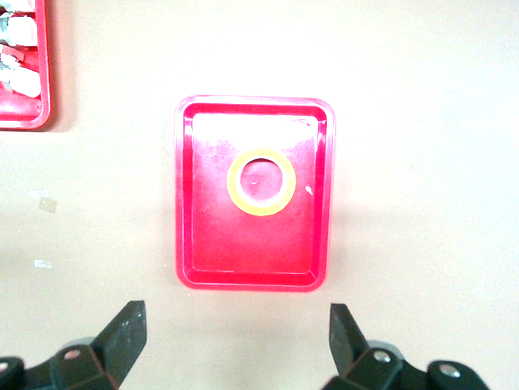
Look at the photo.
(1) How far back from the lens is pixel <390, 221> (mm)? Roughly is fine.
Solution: 562
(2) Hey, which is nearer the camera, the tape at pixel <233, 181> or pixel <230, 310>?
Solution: tape at pixel <233, 181>
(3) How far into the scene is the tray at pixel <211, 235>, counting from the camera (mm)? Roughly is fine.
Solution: 568
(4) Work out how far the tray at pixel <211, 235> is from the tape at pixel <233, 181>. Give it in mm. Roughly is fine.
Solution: 121
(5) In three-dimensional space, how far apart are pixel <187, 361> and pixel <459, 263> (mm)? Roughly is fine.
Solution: 542
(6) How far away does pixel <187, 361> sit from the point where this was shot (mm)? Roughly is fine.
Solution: 599
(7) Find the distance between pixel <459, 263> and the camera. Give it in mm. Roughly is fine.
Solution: 571
